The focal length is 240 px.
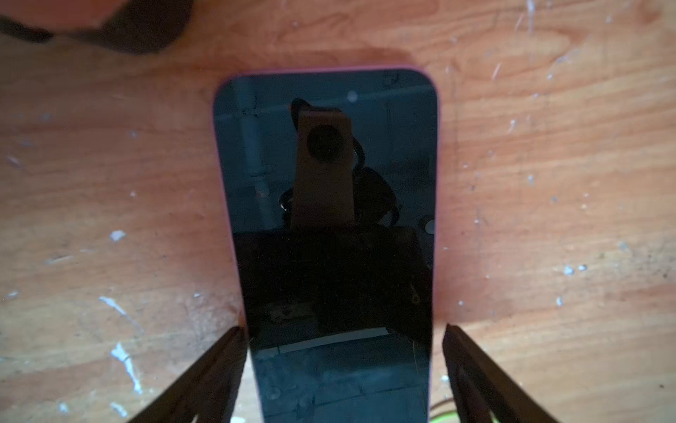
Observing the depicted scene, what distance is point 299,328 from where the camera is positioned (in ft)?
0.288

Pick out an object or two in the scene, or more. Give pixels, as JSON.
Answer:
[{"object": "phone", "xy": [326, 175]}]

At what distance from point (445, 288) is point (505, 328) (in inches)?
1.44

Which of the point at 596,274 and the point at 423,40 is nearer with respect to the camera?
the point at 423,40

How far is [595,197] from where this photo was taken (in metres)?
0.098

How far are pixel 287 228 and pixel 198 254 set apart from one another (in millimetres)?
36

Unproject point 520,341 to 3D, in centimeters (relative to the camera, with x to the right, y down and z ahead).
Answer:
(8.2, 5.9, 10.9)

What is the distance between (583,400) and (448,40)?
0.574 ft

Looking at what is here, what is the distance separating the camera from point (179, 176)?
81mm

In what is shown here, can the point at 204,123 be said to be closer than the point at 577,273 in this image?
Yes

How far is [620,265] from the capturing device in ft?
0.347

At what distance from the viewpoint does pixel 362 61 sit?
0.256ft

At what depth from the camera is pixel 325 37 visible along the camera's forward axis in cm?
7.6

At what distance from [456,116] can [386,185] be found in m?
0.035

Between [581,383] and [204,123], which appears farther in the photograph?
[581,383]

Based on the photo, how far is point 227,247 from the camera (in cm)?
8.7

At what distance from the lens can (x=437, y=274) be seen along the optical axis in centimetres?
9.8

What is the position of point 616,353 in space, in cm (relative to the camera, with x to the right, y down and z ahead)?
(13.6, 6.9, 11.7)
